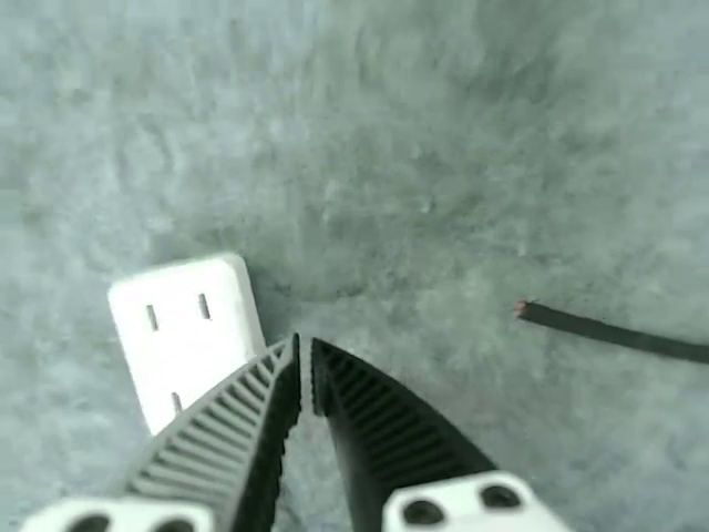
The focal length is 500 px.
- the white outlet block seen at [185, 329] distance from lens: 13.0 centimeters
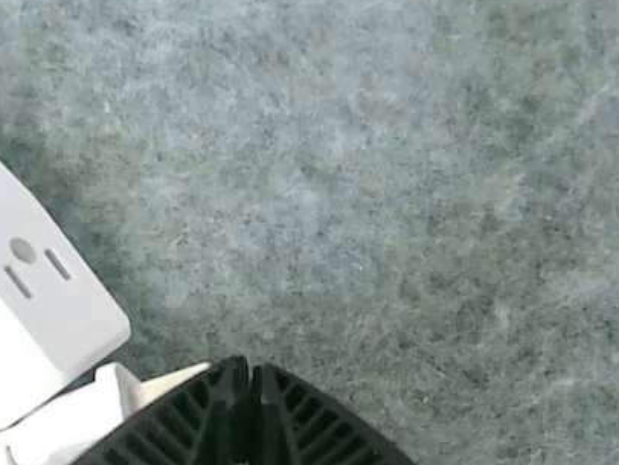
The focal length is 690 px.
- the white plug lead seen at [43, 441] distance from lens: 11.7 centimeters
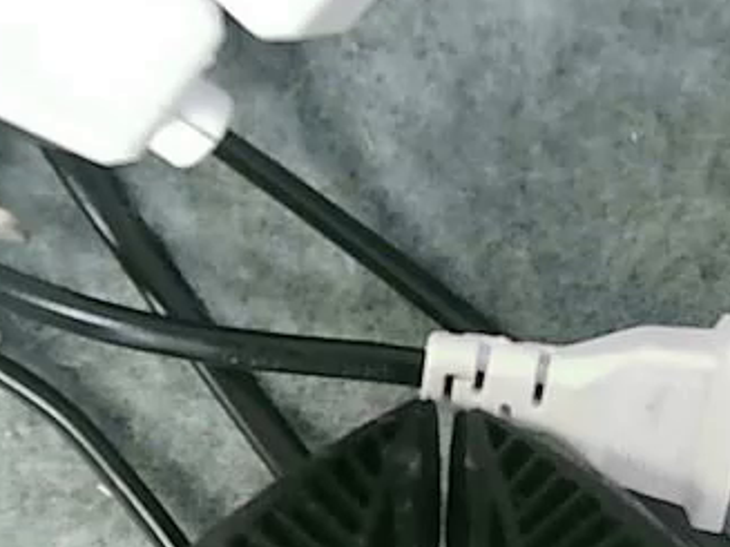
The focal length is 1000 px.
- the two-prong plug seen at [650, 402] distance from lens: 11.2 centimeters
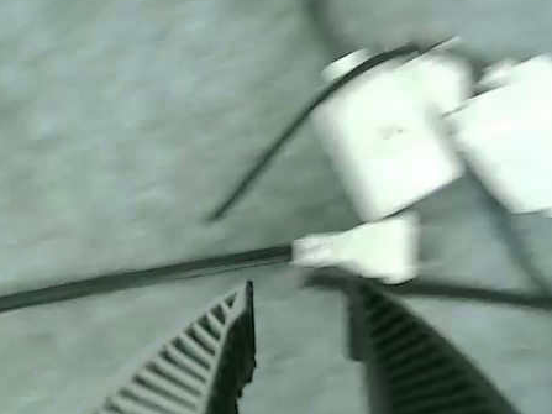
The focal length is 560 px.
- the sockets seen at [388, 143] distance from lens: 18.5 centimeters
